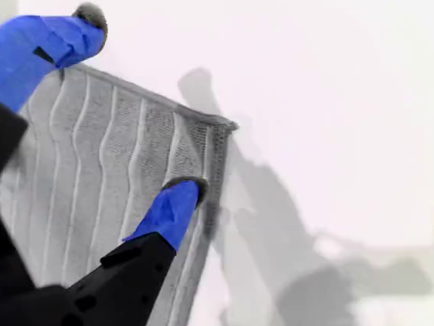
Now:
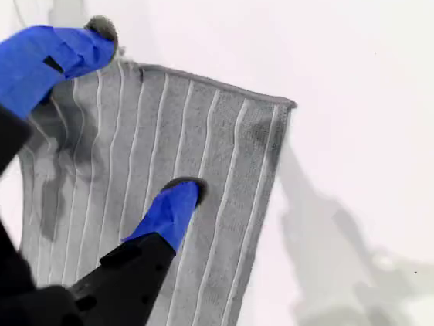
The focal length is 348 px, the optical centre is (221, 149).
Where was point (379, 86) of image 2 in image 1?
out of view
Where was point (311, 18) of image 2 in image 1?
out of view
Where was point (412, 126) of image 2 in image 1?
out of view
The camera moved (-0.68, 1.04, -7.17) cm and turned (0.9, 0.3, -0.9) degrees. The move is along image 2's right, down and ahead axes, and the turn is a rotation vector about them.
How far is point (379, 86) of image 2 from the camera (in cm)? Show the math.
In image 1: out of view, so can't triangulate
Depth ≈ 14.7 cm
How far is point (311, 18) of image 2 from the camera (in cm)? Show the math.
In image 1: out of view, so can't triangulate
Depth ≈ 15.9 cm
